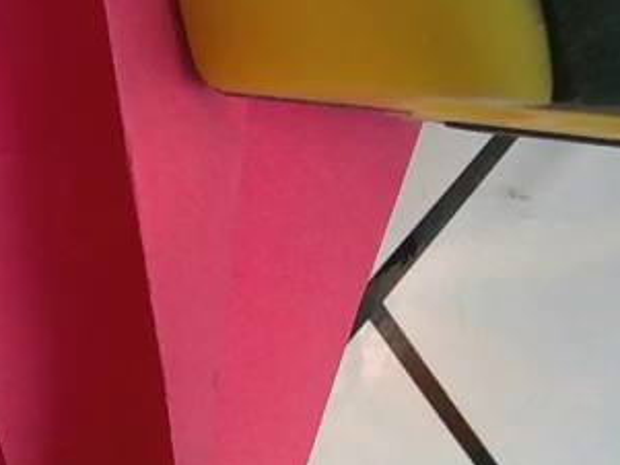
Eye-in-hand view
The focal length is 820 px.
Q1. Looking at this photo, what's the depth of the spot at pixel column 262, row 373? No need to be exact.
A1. Approximately 11 cm.

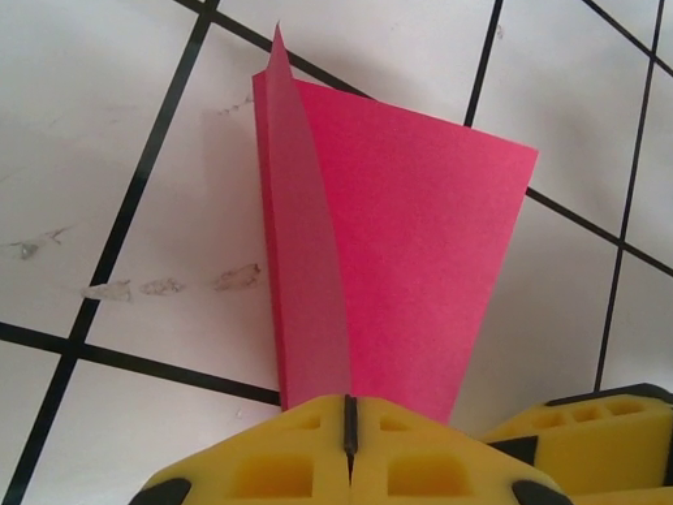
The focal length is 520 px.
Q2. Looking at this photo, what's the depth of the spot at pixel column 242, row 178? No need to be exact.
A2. Approximately 15 cm.

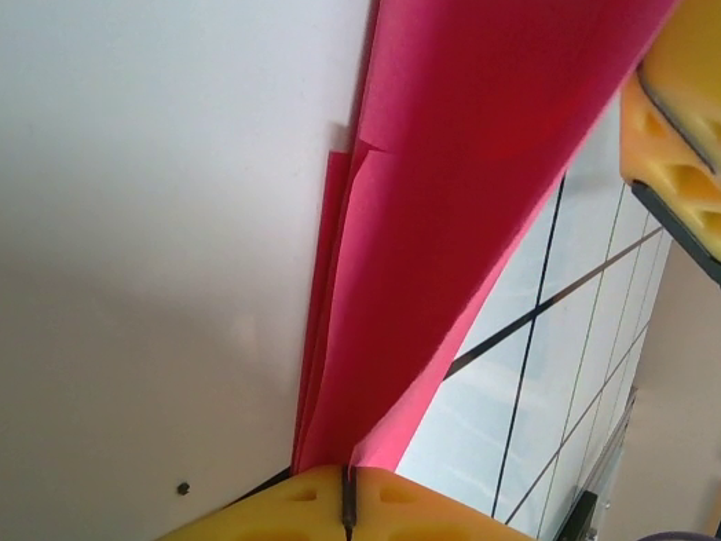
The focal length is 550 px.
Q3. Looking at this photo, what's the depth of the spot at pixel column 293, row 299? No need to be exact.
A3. Approximately 8 cm.

